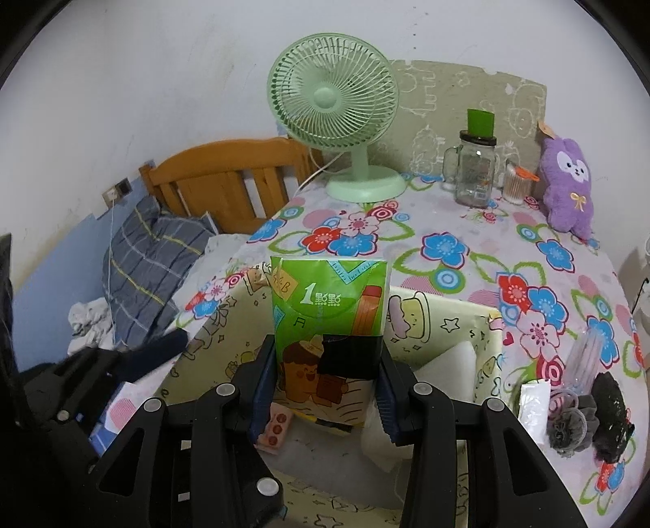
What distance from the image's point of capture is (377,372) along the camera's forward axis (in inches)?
3.65

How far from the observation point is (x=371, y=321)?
0.302ft

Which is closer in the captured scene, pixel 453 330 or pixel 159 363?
pixel 159 363

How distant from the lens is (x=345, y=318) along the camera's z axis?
9.5 centimetres

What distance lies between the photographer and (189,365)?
0.151 metres

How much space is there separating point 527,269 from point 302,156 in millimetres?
563

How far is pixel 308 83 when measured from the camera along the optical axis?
0.294 m

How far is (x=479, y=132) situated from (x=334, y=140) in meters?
0.259

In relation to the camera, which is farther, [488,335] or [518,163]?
[518,163]

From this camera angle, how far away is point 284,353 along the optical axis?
103mm

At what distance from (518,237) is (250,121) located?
0.733 m

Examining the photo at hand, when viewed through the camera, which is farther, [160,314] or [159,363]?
[160,314]

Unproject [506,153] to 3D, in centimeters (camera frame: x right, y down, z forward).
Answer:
(41.8, -28.4, 40.2)

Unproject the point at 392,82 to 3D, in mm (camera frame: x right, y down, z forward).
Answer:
(103, -291, 276)

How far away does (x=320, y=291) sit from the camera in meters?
0.098

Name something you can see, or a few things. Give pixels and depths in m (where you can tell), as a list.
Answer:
- green tissue pack (329, 321): 0.096 m
- yellow cartoon box (486, 325): 0.138 m
- purple plush toy (569, 187)

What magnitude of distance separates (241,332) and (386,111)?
367 mm

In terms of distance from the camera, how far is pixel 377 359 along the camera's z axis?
0.092m
